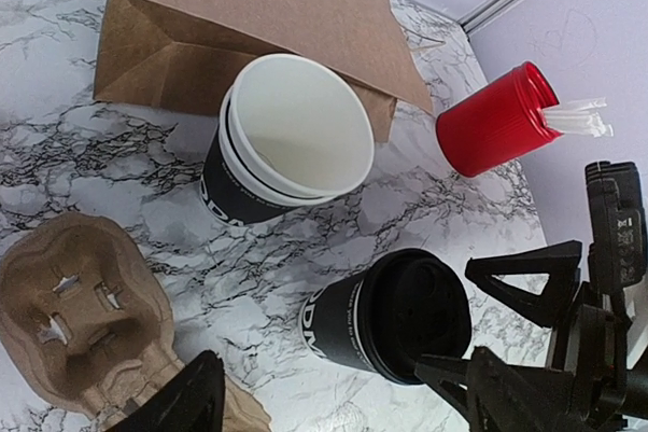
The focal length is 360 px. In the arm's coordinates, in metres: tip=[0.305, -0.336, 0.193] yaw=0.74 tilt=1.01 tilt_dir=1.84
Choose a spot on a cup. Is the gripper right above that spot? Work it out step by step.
Cup: pixel (400, 310)
Going straight down, the gripper lands at: (196, 343)
Offset right in the image ≈ 0.085 m
Offset up in the image ≈ 0.024 m
Image right, in the arm's axes = (cos(yaw), sin(yaw)) = (cos(0.74), sin(0.74)) = (0.738, 0.674)
Image up, in the arm's axes = (-sin(yaw), cos(yaw)) = (-0.674, 0.738)
Move = offset right × image right + offset up × image up = 0.085 × (0.738, 0.674) + 0.024 × (-0.674, 0.738) = (0.047, 0.075) m
New position = tip + move = (0.305, -0.336) + (0.047, 0.075) = (0.352, -0.261) m
Distance to move = √(0.047² + 0.075²) = 0.089 m
Lined up (within 0.02 m)? 0.089 ≥ 0.02, so no
